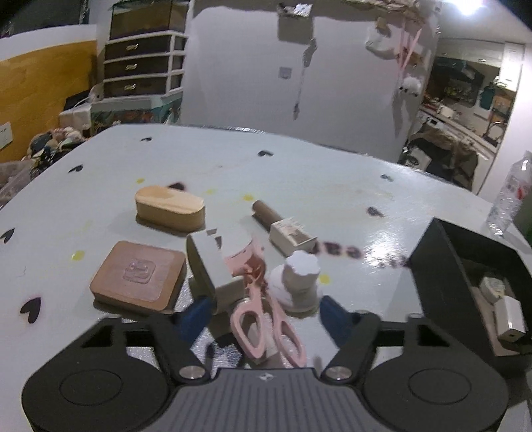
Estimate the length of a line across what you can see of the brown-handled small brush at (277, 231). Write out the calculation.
Actual size ≈ 3.2 cm
Edge pixels: (270, 241), (290, 217)
Size in the image = sqrt((290 - 270)^2 + (241 - 217)^2) = 31 px
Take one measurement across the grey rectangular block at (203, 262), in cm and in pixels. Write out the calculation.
Actual size ≈ 5.7 cm
Edge pixels: (186, 238), (232, 304)
Size in the image = sqrt((232 - 186)^2 + (304 - 238)^2) = 80 px
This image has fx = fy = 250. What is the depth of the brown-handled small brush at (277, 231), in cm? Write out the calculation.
Depth = focal length * actual size / size in the image = 250 * 3.2 / 31 = 25.8 cm
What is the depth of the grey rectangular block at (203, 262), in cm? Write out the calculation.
Depth = focal length * actual size / size in the image = 250 * 5.7 / 80 = 17.8 cm
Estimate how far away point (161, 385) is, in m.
0.05
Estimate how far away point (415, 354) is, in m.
0.06
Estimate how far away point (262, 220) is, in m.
0.28
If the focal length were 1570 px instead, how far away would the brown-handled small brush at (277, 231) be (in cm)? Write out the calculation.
Depth = focal length * actual size / size in the image = 1570 * 3.2 / 31 = 162.1 cm
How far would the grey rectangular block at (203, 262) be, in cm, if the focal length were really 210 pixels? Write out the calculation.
Depth = focal length * actual size / size in the image = 210 * 5.7 / 80 = 15.0 cm
